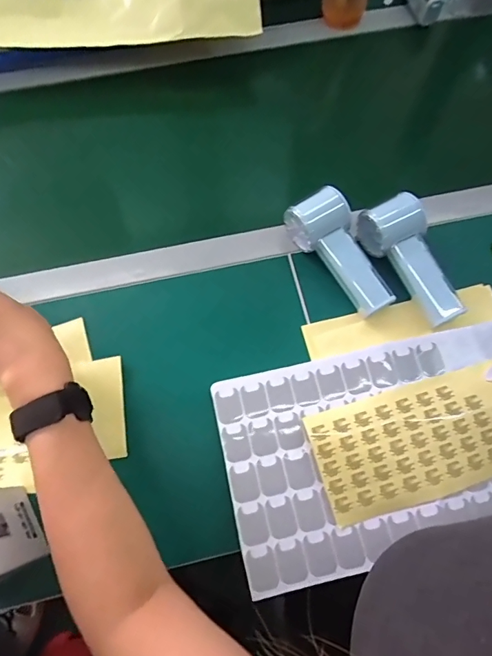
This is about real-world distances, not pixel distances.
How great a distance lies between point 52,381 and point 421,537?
1.050 feet

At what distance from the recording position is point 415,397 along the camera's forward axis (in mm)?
414

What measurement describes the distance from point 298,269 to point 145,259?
0.609 ft

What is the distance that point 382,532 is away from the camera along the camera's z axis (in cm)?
38.4

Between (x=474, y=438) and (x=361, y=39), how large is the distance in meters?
0.600

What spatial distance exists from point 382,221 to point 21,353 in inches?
15.41

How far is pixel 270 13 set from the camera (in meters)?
0.719

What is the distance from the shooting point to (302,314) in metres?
0.479

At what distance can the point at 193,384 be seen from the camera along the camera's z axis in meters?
0.462

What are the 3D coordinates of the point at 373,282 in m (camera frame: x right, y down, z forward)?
(0.142, -0.051, 0.465)

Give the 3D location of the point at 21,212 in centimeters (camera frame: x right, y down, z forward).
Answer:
(-64.9, -33.4, 120.8)

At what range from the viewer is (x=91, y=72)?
60.3cm

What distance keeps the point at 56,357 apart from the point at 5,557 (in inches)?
6.28

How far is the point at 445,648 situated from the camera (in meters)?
0.217

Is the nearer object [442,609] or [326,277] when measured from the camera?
[442,609]

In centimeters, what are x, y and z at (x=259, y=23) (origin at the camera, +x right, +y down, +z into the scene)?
(1.8, -39.9, 54.6)

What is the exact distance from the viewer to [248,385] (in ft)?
1.415

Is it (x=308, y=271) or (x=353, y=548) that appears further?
(x=308, y=271)

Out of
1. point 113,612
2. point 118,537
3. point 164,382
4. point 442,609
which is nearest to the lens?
point 442,609

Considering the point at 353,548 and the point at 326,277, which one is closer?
the point at 353,548

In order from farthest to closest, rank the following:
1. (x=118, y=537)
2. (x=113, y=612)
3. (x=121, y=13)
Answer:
1. (x=121, y=13)
2. (x=118, y=537)
3. (x=113, y=612)

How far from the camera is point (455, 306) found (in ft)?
1.490

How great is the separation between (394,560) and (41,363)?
0.320 meters
